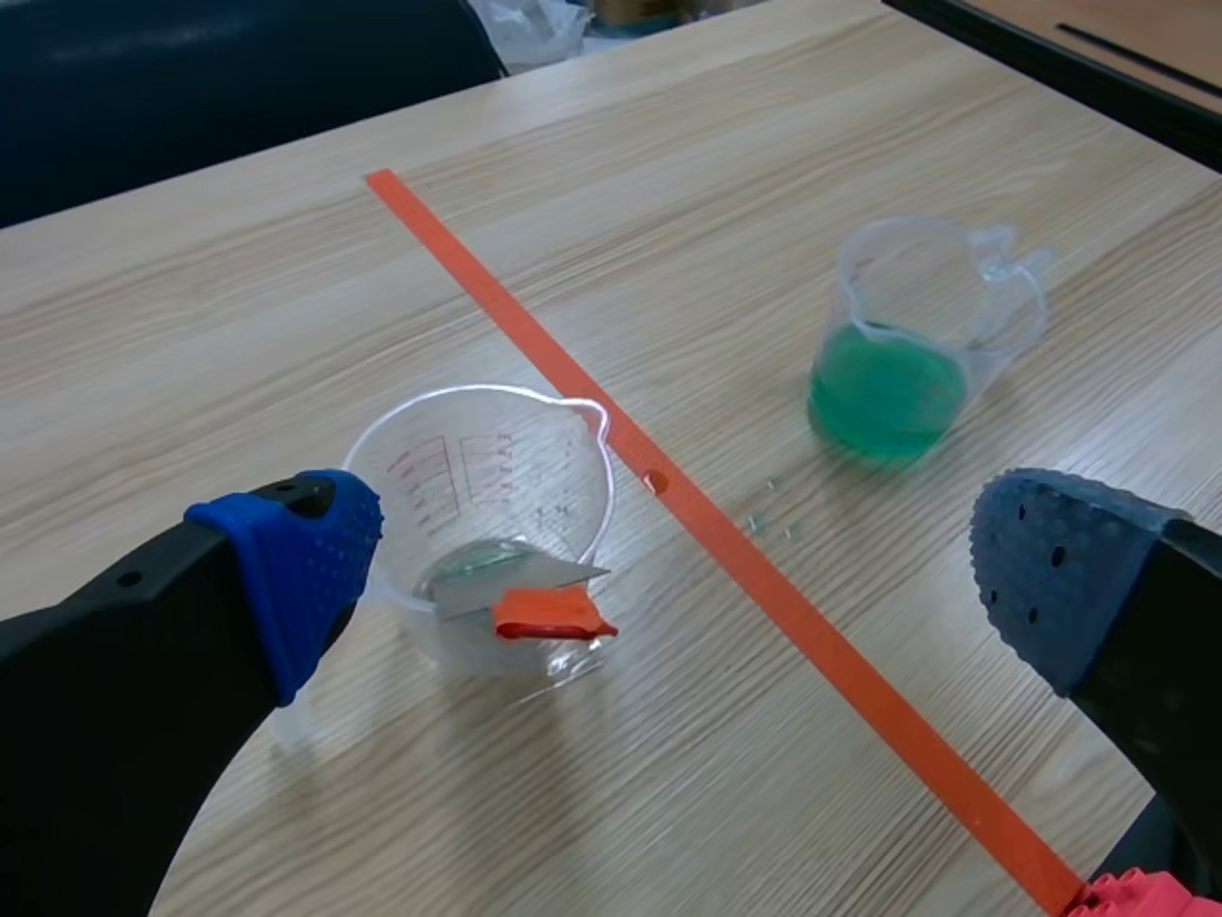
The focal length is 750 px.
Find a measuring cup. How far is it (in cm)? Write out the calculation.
Pixel: (936, 310)
Endpoints: (906, 453), (957, 224)
Span in the image = √((957 - 906)² + (453 - 224)²) = 235 px
True span ≈ 11.3 cm
Distance = focal length × true span / span in the image = 750 × 11.3 / 235 = 36.1 cm
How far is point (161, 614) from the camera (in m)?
0.07
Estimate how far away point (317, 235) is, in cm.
46.2
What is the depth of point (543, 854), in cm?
26.6
